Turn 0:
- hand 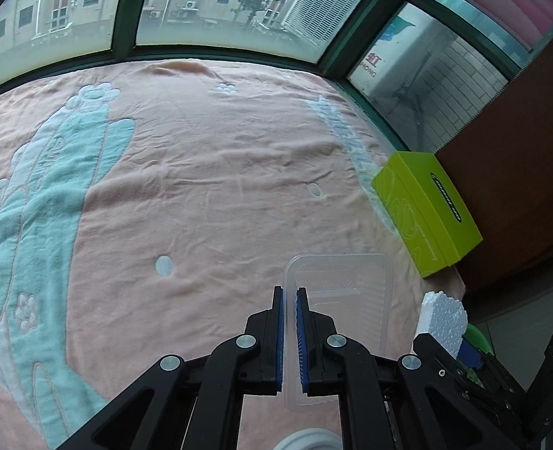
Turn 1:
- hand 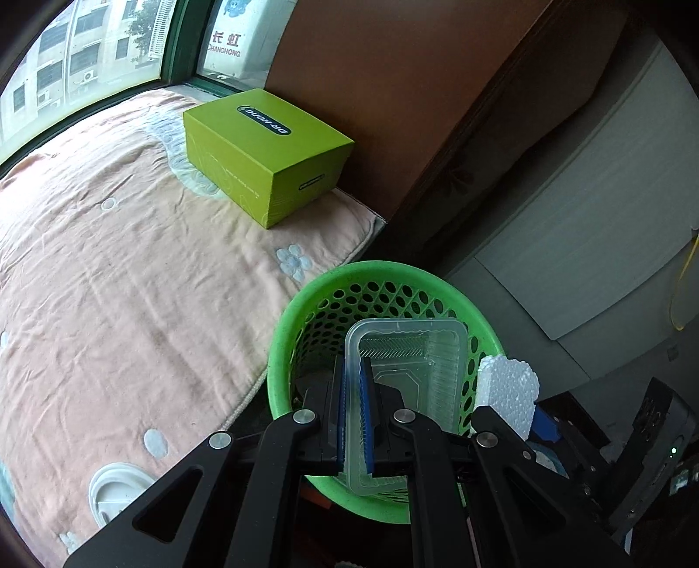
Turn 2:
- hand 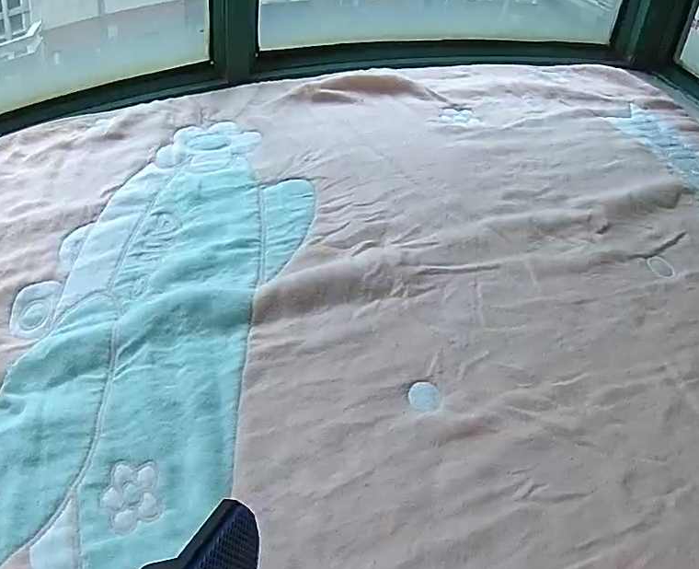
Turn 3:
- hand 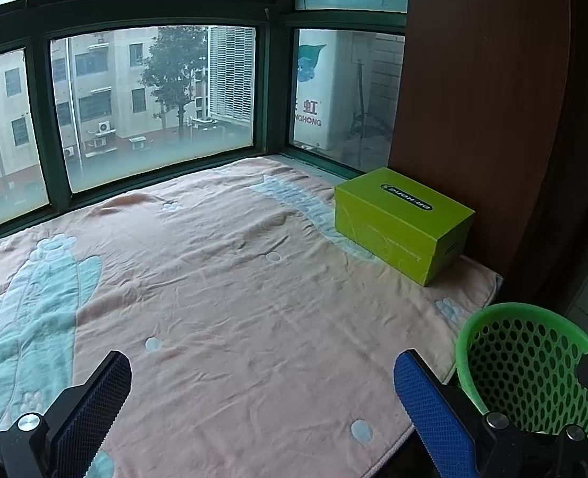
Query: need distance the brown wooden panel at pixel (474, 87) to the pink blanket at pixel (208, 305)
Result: Measured in 3D, the distance from the brown wooden panel at pixel (474, 87) to the pink blanket at pixel (208, 305) is 53.4 cm.
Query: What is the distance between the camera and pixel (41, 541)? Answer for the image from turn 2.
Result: The depth at pixel (41, 541) is 24.0 cm.
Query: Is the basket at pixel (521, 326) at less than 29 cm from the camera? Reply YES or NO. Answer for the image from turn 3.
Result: NO
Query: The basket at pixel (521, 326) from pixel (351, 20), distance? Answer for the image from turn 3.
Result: Between the basket at pixel (521, 326) and pixel (351, 20), the distance is 73.1 cm.
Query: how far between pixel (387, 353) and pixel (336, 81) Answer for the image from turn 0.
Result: Taking depth into account, pixel (387, 353) and pixel (336, 81) are 77.3 cm apart.
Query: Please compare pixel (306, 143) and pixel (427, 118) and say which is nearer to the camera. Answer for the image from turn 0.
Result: Between pixel (306, 143) and pixel (427, 118), the one closer to the camera is pixel (306, 143).
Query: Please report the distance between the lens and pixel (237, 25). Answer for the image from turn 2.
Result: From the lens, pixel (237, 25) is about 59.5 cm away.
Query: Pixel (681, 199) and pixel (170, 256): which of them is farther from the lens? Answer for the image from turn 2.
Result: As for pixel (681, 199) and pixel (170, 256), the farther away is pixel (681, 199).
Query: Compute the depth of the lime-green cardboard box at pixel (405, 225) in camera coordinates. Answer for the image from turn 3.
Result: The camera is separated from the lime-green cardboard box at pixel (405, 225) by 45.7 cm.
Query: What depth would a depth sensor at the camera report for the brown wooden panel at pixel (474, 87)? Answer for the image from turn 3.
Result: The estimated depth of the brown wooden panel at pixel (474, 87) from the camera is 44.0 cm.
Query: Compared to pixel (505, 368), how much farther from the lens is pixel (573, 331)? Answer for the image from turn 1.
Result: The distance from the camera to pixel (573, 331) minus the distance to pixel (505, 368) comes out to 38.6 cm.
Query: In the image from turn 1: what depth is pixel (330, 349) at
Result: From the lens, pixel (330, 349) is about 39.3 cm away.
